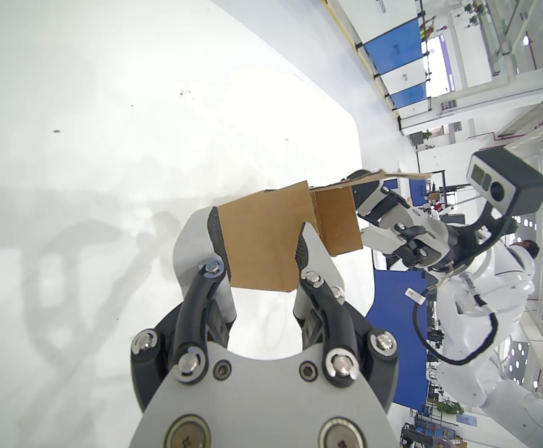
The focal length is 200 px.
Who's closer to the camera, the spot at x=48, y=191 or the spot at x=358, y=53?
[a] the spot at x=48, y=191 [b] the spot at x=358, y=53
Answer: a
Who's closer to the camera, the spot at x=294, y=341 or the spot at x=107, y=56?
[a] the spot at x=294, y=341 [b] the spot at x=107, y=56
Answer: b
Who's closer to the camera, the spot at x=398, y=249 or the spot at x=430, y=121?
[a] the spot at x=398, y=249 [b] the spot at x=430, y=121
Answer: a
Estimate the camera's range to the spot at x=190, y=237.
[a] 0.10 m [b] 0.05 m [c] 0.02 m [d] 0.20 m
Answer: a
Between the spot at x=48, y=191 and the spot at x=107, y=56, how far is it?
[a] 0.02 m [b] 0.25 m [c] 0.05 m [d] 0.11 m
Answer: d
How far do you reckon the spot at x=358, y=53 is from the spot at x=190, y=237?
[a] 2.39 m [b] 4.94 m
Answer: b
